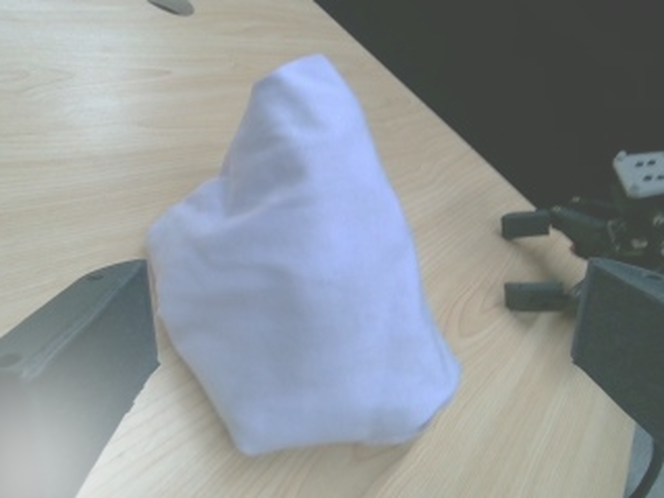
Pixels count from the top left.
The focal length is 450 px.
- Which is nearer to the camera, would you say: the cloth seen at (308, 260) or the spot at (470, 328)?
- The cloth seen at (308, 260)
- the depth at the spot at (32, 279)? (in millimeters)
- 184 mm
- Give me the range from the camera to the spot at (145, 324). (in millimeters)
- 88 mm
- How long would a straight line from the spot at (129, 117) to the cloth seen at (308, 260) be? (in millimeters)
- 184 mm
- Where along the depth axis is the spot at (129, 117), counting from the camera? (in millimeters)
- 275 mm
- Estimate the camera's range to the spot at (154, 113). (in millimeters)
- 289 mm
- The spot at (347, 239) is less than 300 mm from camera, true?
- Yes
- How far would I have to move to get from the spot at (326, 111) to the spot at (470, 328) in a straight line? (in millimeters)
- 198 mm
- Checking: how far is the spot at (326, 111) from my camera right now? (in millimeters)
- 177 mm
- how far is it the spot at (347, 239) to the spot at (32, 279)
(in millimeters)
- 134 mm
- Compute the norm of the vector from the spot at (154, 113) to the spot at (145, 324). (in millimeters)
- 240 mm
